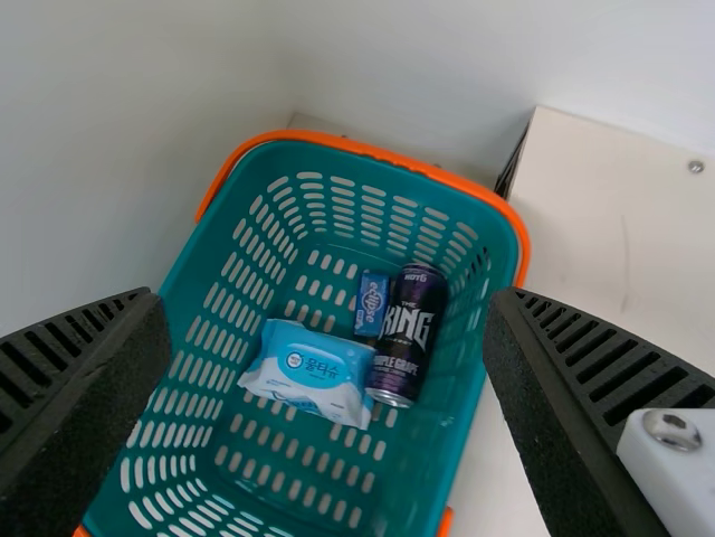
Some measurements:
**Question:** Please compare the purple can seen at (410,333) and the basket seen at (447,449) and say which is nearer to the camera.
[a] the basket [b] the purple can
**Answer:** a

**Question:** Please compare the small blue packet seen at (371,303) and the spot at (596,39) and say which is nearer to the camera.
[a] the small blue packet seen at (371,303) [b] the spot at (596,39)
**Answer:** b

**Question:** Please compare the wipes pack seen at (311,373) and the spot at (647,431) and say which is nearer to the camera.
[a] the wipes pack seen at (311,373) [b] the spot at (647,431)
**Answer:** b

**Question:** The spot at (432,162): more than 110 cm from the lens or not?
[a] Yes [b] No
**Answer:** b

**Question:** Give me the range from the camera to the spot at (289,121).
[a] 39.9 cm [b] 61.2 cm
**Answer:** b

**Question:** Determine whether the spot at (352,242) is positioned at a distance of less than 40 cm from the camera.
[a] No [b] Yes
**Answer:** a

